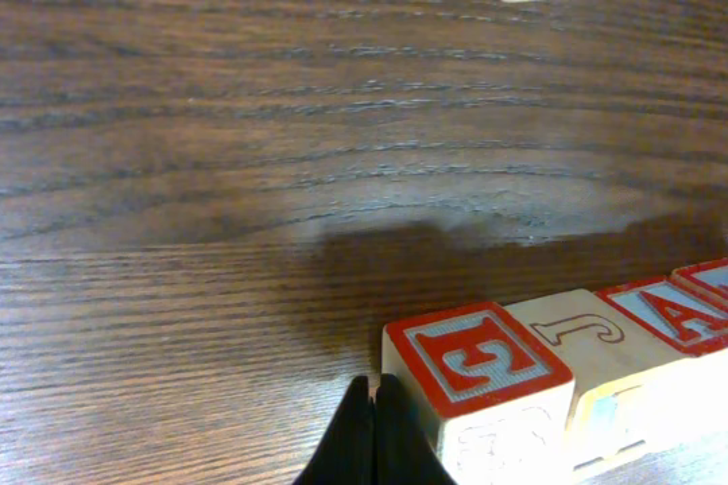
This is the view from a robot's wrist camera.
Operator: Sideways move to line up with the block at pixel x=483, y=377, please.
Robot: Right by 2.1 centimetres
